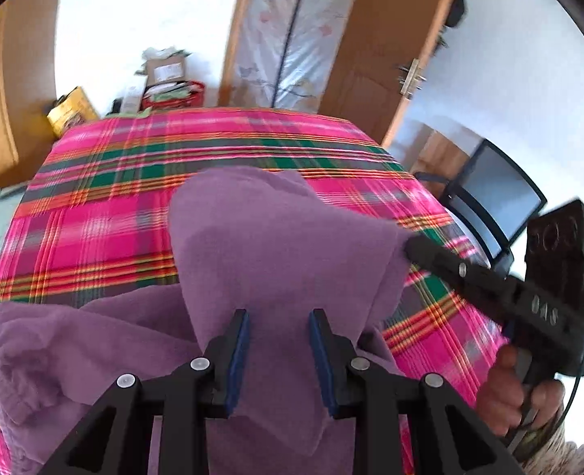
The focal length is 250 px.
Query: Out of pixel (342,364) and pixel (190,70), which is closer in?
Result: Pixel (342,364), I think.
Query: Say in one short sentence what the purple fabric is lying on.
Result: The purple fabric is on a table with a plaid tablecloth.
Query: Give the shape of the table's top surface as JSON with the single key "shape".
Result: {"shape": "rectangular"}
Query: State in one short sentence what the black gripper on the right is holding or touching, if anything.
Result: The black gripper on the right is holding a raised corner of the purple fabric.
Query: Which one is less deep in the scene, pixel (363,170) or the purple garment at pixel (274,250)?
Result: The purple garment at pixel (274,250) is in front.
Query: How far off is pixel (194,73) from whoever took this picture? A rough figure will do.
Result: It's 105cm away.
